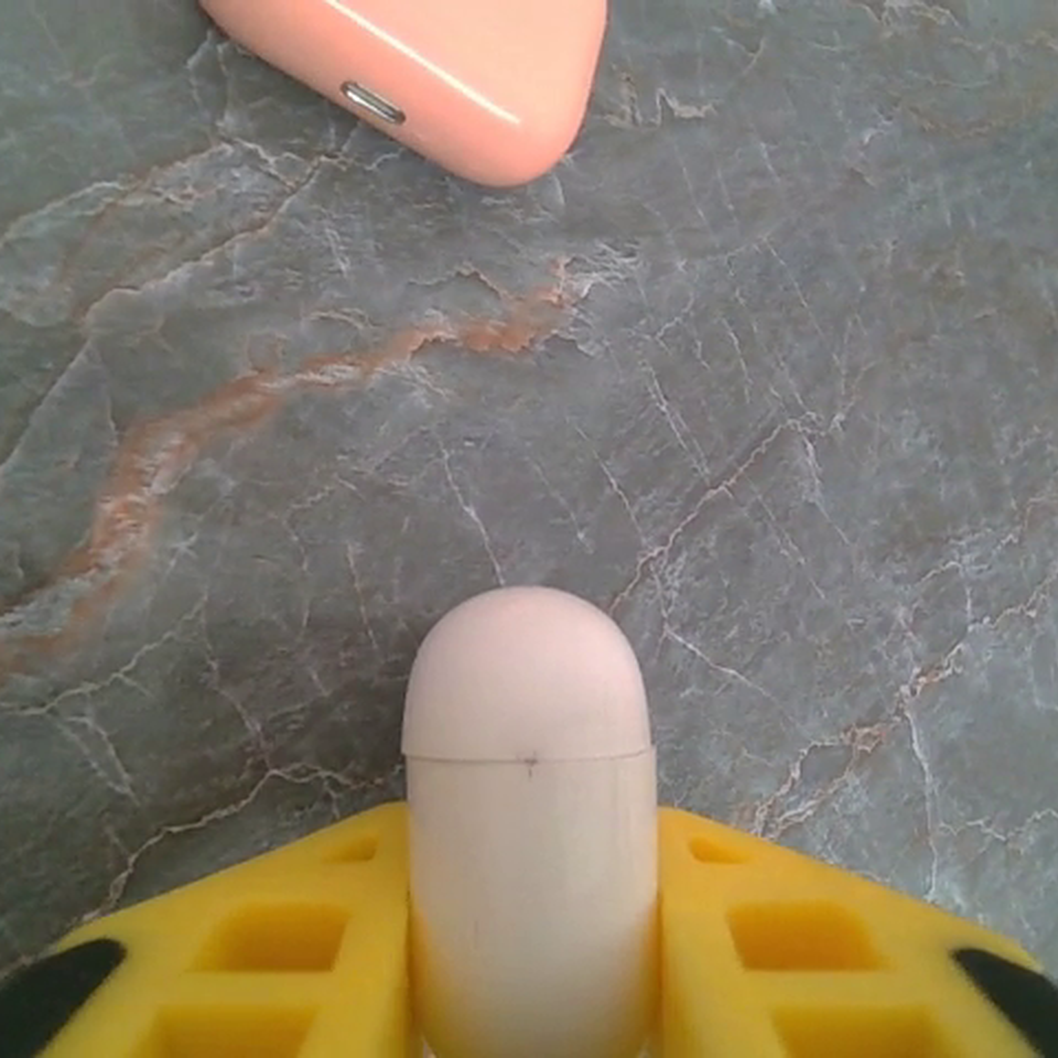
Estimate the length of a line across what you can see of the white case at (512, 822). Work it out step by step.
True size ~ 1.9 cm
Endpoints: (411, 822), (655, 822)
Apparent size = 655 - 411 = 244 px
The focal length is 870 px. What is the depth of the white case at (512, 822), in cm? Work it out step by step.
Distance from the camera = focal length * true size / apparent size = 870 * 1.9 / 244 = 6.8 cm
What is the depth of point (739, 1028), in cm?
5.4
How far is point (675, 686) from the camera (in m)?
0.146
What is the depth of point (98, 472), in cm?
9.9
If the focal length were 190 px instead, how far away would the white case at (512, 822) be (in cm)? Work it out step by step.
Distance from the camera = focal length * true size / apparent size = 190 * 1.9 / 244 = 1.5 cm
